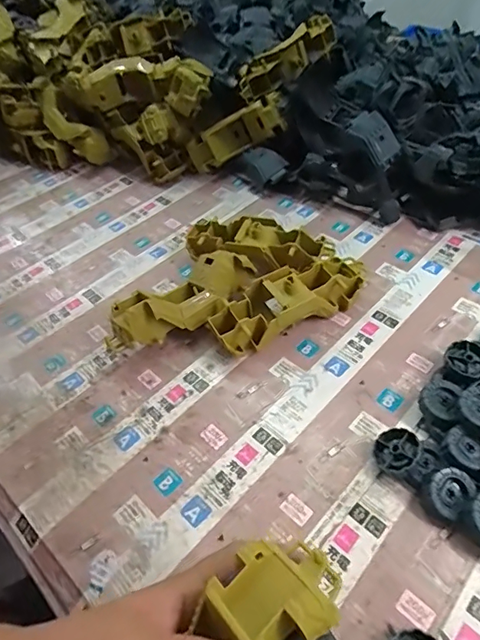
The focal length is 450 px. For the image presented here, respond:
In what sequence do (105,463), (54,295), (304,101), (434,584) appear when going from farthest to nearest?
(304,101) → (54,295) → (105,463) → (434,584)

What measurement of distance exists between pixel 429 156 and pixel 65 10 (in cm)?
65.8

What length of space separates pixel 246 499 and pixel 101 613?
15.4cm

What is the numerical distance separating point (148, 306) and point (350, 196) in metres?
0.335

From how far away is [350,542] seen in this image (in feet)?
1.112

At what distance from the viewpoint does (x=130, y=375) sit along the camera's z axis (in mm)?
460

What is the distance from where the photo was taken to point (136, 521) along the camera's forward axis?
0.361 meters

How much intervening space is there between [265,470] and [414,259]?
322 millimetres

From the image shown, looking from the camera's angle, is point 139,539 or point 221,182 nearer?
point 139,539

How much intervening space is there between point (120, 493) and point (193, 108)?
52.6cm

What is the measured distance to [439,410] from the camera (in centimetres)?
38.0

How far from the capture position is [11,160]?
0.811m

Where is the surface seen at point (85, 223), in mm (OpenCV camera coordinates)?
(-229, -143, 662)

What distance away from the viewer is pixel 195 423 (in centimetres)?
41.6

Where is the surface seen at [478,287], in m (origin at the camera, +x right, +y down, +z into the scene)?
(0.269, -0.037, 0.502)

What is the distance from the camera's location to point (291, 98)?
2.065 ft

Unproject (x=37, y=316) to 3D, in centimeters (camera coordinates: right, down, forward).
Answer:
(-23.9, -0.4, 52.9)

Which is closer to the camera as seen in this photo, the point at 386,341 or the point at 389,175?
the point at 386,341

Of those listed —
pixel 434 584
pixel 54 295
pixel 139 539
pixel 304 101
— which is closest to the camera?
pixel 434 584

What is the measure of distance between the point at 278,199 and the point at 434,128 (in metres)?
0.221

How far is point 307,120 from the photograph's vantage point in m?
0.644

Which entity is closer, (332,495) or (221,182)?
(332,495)

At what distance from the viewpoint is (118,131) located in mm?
706
